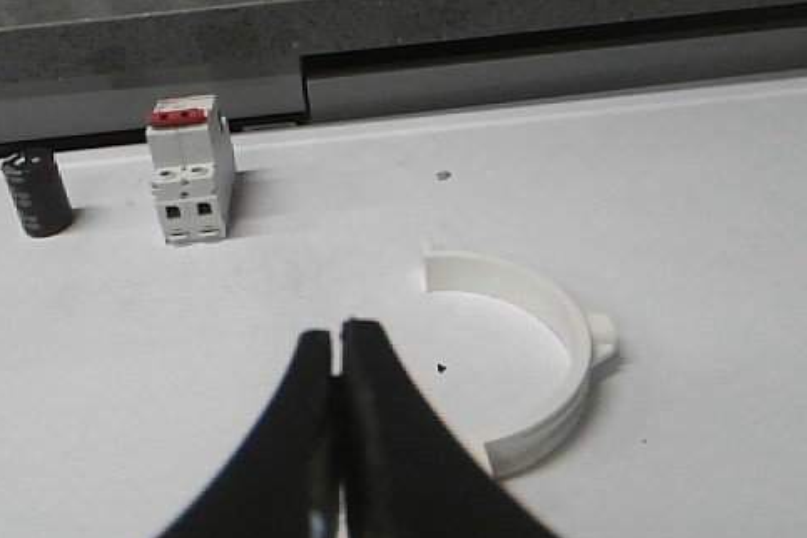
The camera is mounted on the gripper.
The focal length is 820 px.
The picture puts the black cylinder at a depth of forty-eight centimetres.
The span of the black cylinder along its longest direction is five centimetres.
